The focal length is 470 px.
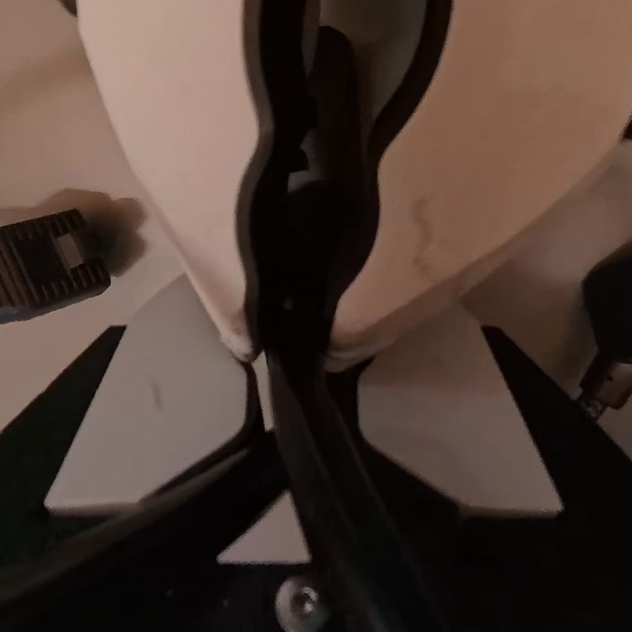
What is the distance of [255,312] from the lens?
7.2cm

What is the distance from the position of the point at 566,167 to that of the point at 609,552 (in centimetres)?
4.7

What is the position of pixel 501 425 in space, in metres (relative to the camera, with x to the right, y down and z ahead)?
(0.029, 0.017, 0.075)

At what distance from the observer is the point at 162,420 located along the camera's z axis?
0.245 feet

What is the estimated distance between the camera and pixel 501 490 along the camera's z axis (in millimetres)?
67

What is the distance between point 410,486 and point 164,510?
33 mm

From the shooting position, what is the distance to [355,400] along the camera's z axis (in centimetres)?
7.9

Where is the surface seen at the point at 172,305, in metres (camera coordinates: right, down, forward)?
(-0.030, -0.003, 0.097)

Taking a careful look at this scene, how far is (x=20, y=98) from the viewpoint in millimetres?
147

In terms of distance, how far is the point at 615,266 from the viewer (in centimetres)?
15.9

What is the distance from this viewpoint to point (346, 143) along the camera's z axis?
0.143 m

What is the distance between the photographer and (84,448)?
7.0 centimetres

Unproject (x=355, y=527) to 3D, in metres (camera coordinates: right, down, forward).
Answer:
(0.004, 0.022, 0.052)

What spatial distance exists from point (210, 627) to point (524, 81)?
0.063 meters

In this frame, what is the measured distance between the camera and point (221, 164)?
5.8cm
